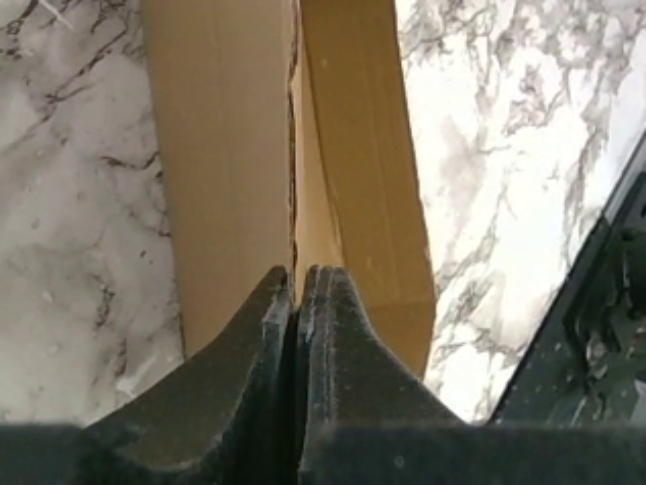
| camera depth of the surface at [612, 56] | 0.621 meters. |
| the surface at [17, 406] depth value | 0.255 meters. |
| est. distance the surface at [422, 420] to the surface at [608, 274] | 0.522 meters. |
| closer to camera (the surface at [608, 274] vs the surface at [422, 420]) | The surface at [422, 420]. |
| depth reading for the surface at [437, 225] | 0.429 meters. |
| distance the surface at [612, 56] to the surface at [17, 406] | 0.529 meters. |
